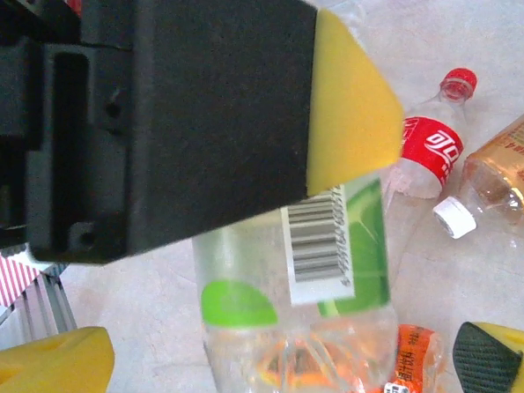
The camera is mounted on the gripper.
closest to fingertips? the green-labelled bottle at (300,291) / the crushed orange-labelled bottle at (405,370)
The green-labelled bottle
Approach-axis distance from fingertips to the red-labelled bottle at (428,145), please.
21.7 centimetres
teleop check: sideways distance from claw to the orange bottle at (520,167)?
16.5 centimetres right
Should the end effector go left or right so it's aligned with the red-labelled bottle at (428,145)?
Right
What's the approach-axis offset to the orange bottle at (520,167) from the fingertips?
15.8 centimetres
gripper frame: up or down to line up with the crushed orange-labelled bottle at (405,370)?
Down
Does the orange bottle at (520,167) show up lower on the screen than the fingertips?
No
